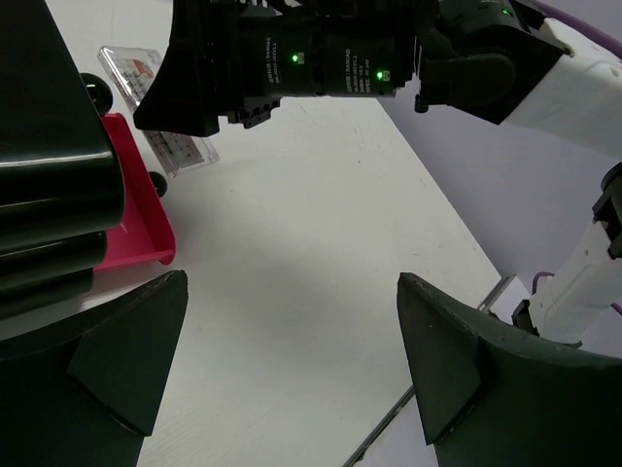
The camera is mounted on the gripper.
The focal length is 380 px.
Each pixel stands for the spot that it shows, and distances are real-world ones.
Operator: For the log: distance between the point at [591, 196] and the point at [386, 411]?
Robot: 59 centimeters
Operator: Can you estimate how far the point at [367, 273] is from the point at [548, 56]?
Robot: 38 centimeters
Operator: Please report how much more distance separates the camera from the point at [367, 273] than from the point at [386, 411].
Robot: 10 centimeters
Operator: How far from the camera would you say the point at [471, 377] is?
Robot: 8 centimeters
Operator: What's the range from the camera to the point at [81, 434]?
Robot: 8 centimeters
